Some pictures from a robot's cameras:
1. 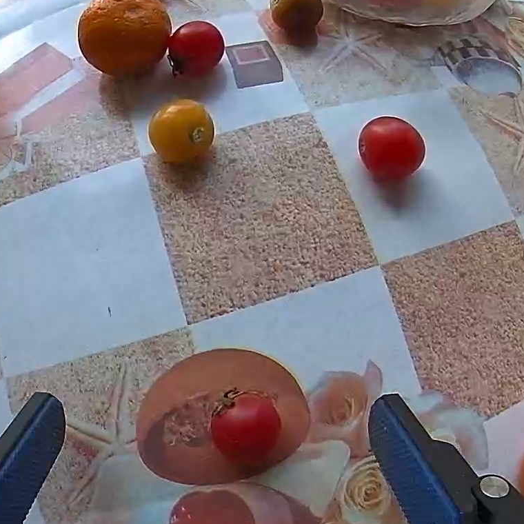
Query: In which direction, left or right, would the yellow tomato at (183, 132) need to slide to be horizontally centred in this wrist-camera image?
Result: Right.
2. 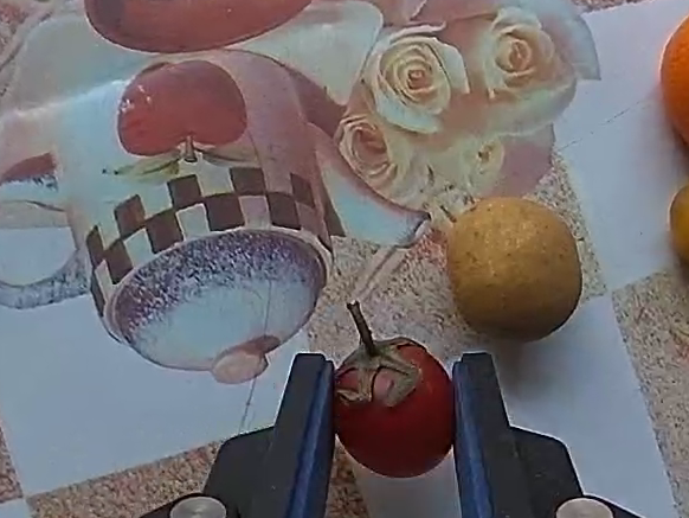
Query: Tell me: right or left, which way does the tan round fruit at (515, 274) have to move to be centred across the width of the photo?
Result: Left.
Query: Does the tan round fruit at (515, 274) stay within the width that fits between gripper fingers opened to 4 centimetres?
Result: Yes.
